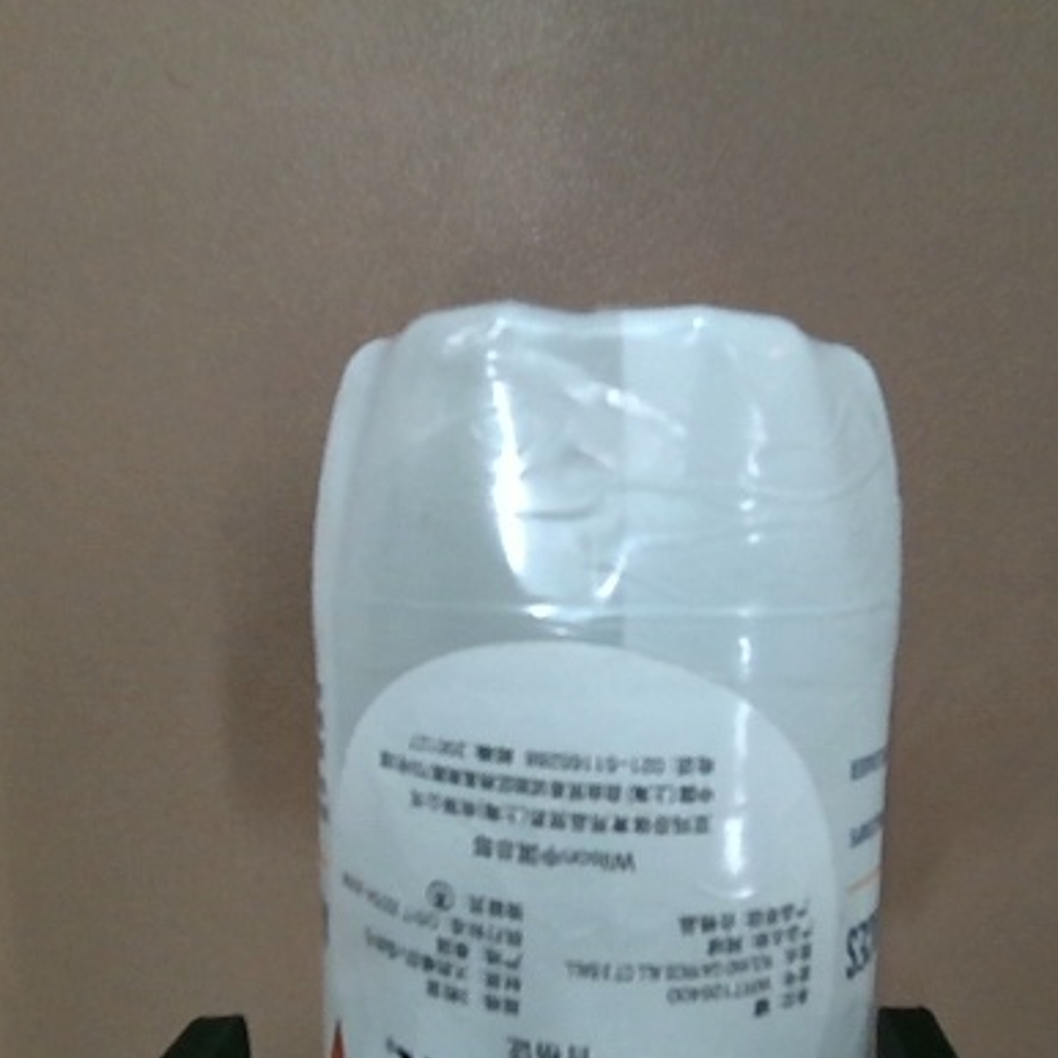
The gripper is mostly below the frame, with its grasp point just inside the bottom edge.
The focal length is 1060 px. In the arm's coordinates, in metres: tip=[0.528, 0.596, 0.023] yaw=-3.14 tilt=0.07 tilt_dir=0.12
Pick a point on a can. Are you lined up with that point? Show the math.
Can: at (598, 807)
Going straight down, the gripper lands at: (564, 1029)
Gap right in the image ≈ 0.011 m
Gap up in the image ≈ 0.049 m
Image right, in the arm's axes = (cos(yaw), sin(yaw)) = (cos(-3.14), sin(-3.14)) = (-1.000, -0.002)
Image up, in the arm's axes = (-sin(yaw), cos(yaw)) = (0.002, -1.000)
Move = gap right · image right + gap up · image up = 0.011 · (-1.000, -0.002) + 0.049 · (0.002, -1.000) = (-0.011, -0.049) m
New position = tip + move = (0.528, 0.596) + (-0.011, -0.049) = (0.517, 0.547) m
Length of the move = √((-0.011)² + (-0.049)²) = 0.050 m
Lined up (within 0.02 m)? 0.050 ≥ 0.02, so no
